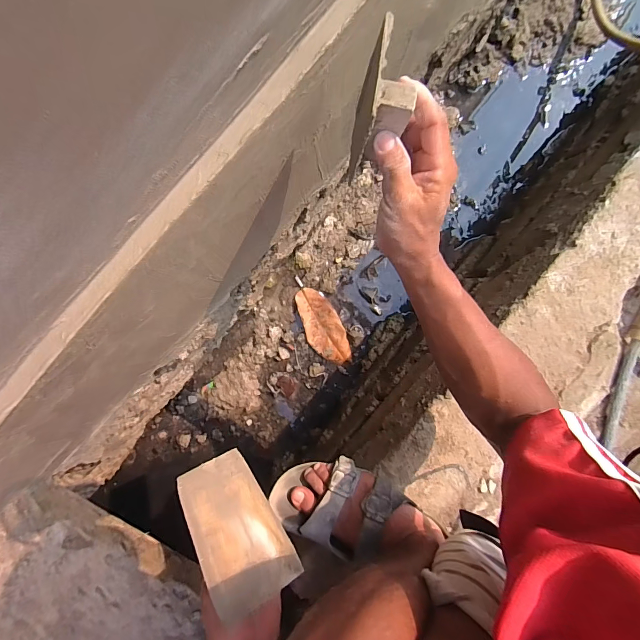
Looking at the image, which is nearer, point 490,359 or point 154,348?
point 490,359

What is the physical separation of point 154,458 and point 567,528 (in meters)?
0.88

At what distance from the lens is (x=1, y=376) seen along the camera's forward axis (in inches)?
9.85

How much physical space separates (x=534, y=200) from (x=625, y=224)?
25.9cm

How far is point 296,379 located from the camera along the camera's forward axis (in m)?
0.89

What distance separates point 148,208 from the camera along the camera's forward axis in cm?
25.2

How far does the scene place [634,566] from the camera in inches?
6.98

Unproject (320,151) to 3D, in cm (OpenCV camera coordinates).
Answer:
(0.1, -18.6, 39.5)

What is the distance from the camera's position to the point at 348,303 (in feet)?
2.93

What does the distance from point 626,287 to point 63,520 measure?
815 millimetres

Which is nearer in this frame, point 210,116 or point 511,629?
point 511,629

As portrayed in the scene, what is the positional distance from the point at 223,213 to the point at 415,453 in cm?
41.9

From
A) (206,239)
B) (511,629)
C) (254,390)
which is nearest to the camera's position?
(511,629)

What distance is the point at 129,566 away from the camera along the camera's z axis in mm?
440

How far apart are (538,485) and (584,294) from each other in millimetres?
370

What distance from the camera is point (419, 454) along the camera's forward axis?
520mm

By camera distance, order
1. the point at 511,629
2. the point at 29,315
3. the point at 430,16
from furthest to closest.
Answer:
1. the point at 430,16
2. the point at 29,315
3. the point at 511,629

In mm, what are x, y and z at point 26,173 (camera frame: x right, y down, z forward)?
(-132, -66, 161)

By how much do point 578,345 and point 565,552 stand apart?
16.67 inches

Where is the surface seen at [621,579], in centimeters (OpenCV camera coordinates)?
(14.7, 12.6, 17.4)

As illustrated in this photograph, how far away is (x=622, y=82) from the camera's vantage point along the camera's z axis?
76.8cm

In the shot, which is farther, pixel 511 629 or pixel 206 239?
pixel 206 239

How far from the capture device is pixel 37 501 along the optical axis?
1.357 ft
